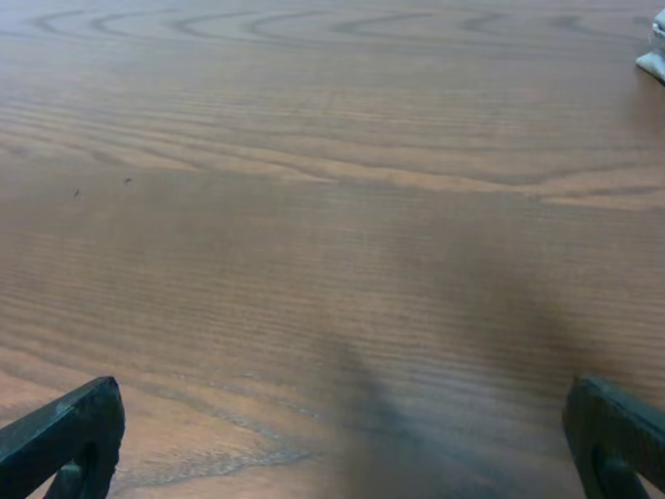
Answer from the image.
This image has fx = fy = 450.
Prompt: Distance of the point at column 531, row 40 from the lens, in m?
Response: Close to 0.426 m.

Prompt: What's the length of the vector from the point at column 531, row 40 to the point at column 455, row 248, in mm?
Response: I get 278 mm.

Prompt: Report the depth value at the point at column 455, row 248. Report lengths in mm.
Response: The depth is 274 mm.

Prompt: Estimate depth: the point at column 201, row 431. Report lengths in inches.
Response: Roughly 8.5 in.

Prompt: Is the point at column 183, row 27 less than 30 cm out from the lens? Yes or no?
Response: no

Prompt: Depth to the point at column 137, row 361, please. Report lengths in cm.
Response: About 24.3 cm from the camera.

